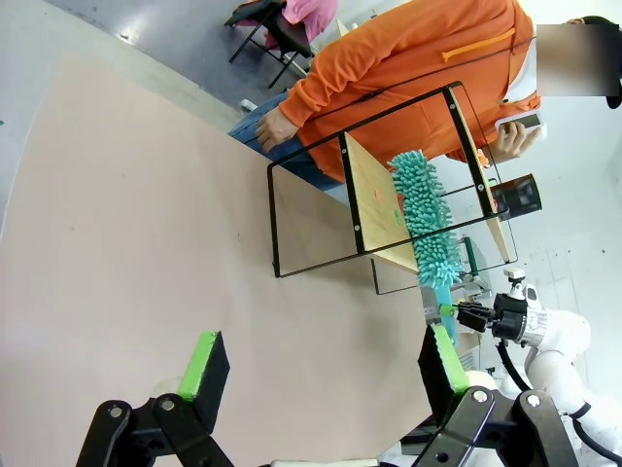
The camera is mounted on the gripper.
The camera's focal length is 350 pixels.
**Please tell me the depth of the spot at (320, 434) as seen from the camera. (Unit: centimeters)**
Measured from the camera, the spot at (320, 434) is 53.3 centimeters away.

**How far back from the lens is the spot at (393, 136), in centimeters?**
Measured from the camera, the spot at (393, 136) is 72.4 centimeters away.

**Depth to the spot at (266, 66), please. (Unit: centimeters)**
The depth of the spot at (266, 66) is 248.7 centimeters.

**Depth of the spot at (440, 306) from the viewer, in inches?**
From the viewpoint of this photo, the spot at (440, 306) is 25.8 inches away.

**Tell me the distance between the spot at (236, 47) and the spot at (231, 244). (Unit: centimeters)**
Straight-line distance, the spot at (236, 47) to the spot at (231, 244): 229.2 centimeters.

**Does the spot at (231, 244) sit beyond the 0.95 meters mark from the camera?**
no

